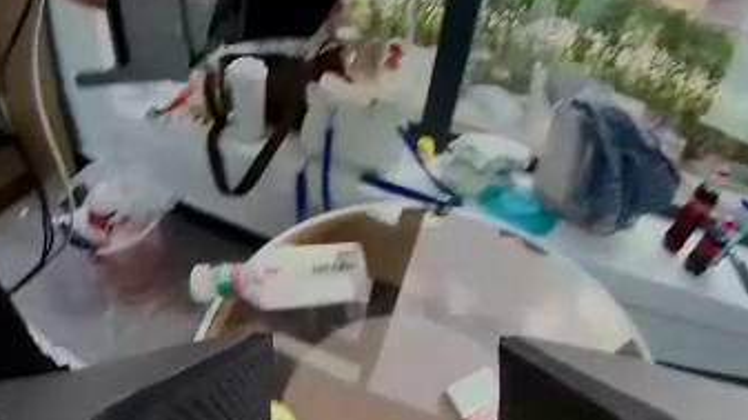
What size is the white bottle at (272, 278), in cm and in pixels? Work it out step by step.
Physical size ≈ 21.7 cm
Opposite edges: (189, 282), (366, 274)
Size in the image = √((366 − 189)² + (282 − 274)²) = 177 px
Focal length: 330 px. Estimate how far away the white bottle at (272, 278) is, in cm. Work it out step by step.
Depth = focal length × physical size ÷ size in the image = 330 × 21.7 ÷ 177 = 40.5 cm
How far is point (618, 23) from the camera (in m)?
0.627
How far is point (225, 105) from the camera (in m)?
0.823
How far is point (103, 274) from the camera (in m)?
0.705
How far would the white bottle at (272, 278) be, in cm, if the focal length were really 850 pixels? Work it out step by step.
Depth = focal length × physical size ÷ size in the image = 850 × 21.7 ÷ 177 = 104.2 cm
